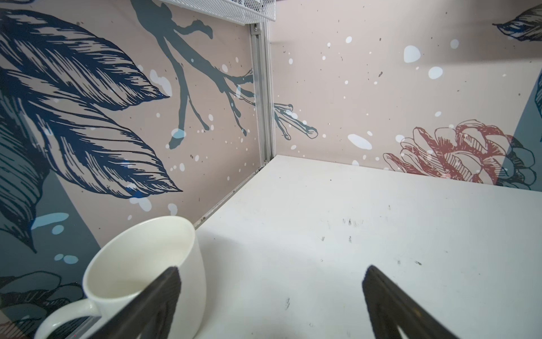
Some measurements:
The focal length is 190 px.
which nearer the surface at [132, 42] or the white mug at [140, 263]: the white mug at [140, 263]
the surface at [253, 232] depth: 12.3 inches
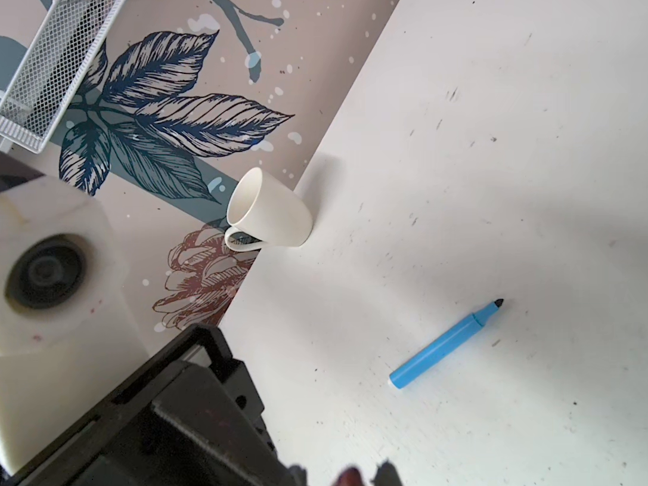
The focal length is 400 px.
which nearer the surface at [284, 207] or the blue pen at [444, 346]: the blue pen at [444, 346]
the surface at [203, 8] depth: 23.5 inches
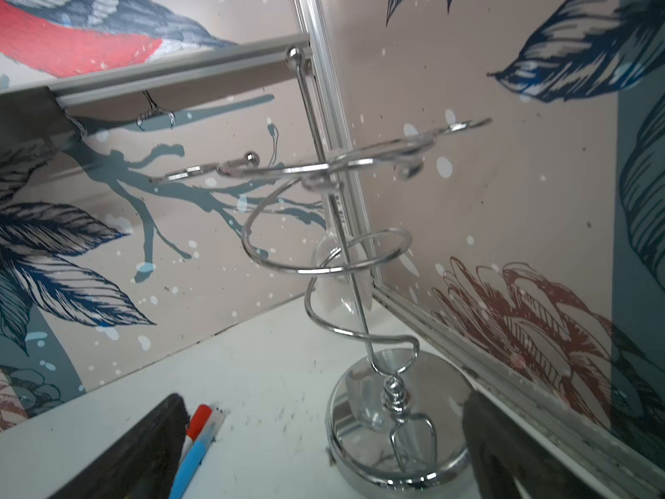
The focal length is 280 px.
which nearer the surface at [585, 35] or the surface at [469, 81]: the surface at [585, 35]
the chrome spiral stand at [354, 268] depth: 6.6 inches
